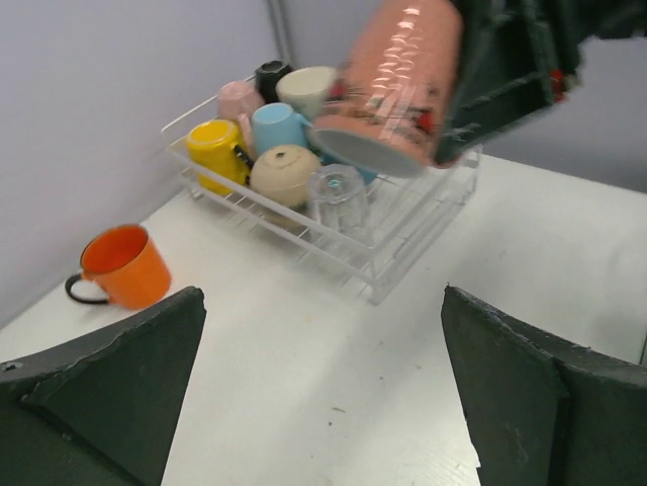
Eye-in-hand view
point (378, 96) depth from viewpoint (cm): 19.7
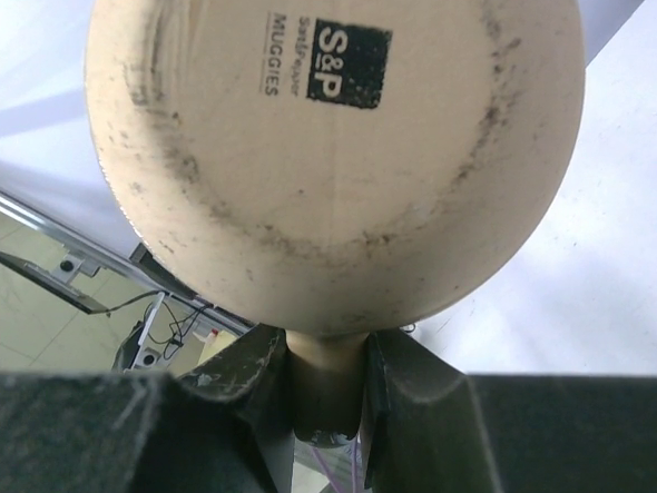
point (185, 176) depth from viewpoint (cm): 7.7
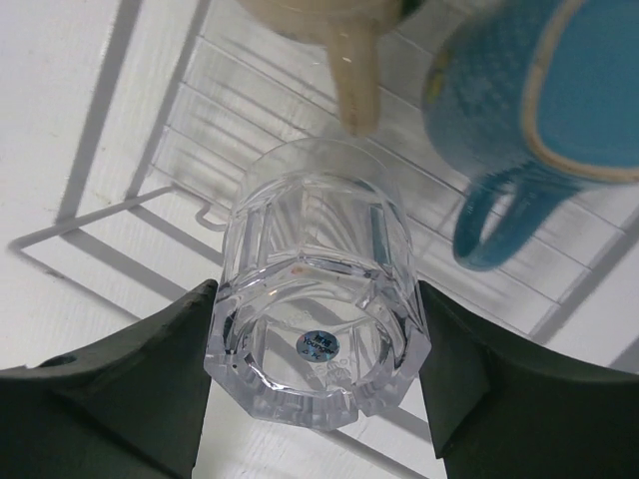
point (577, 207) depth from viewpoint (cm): 25.1
